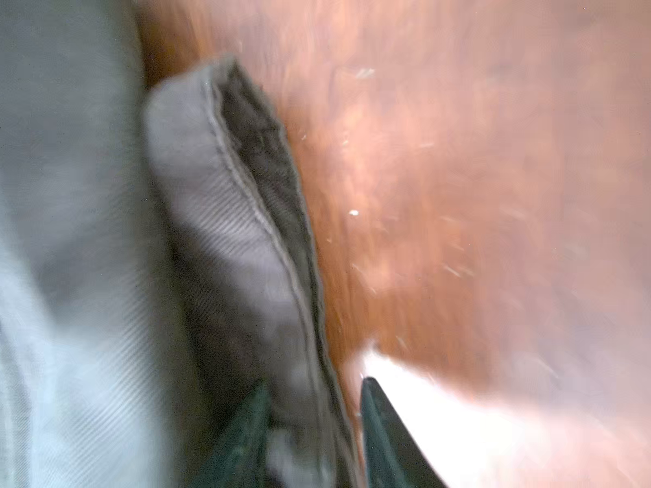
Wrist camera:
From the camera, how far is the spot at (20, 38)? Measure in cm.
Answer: Depth: 7.2 cm.
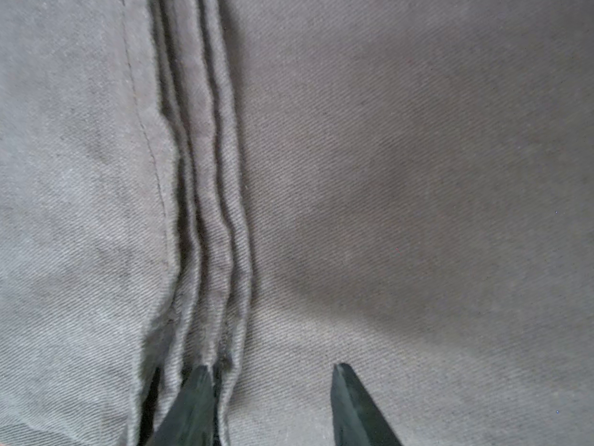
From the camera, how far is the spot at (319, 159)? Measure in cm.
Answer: Depth: 11.8 cm.
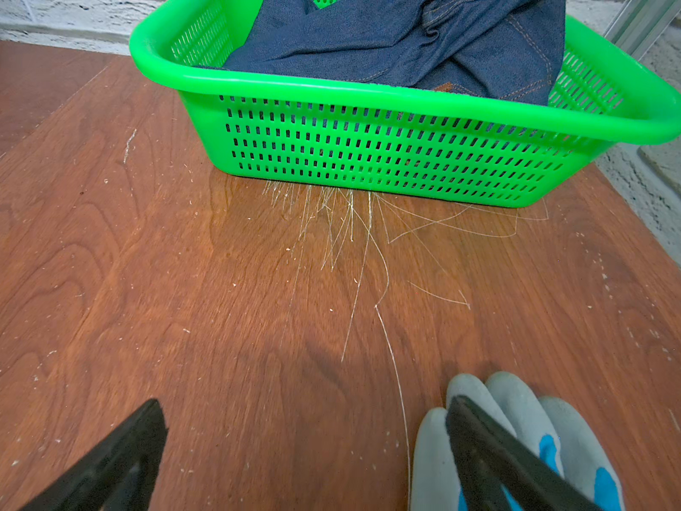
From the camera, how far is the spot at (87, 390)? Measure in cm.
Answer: Depth: 14.0 cm.
